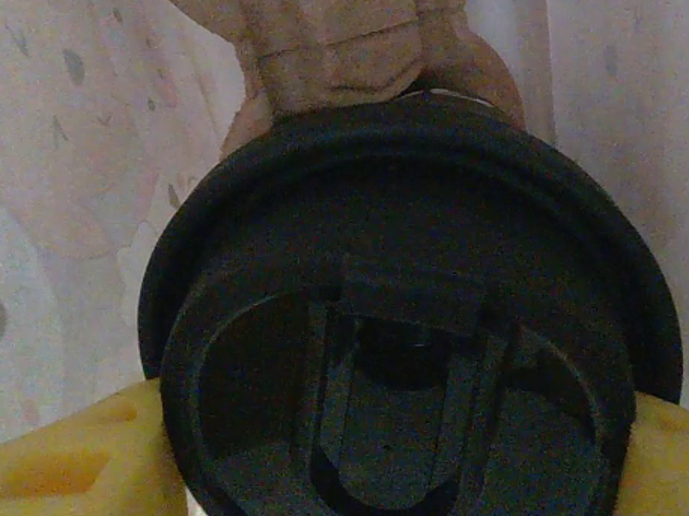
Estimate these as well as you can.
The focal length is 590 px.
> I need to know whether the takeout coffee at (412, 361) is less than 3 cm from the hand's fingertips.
Yes
